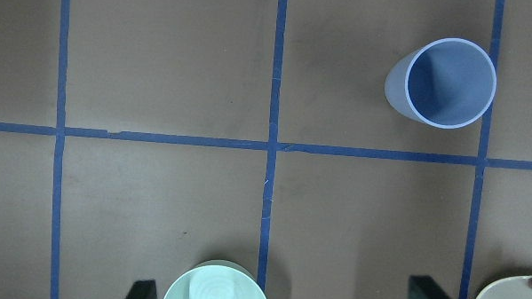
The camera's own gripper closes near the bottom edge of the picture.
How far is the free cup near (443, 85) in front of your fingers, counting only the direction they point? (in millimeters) About 287 millimeters
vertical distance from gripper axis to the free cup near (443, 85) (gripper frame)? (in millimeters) Up 82 millimeters
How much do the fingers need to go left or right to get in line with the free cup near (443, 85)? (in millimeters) Right 192 millimeters
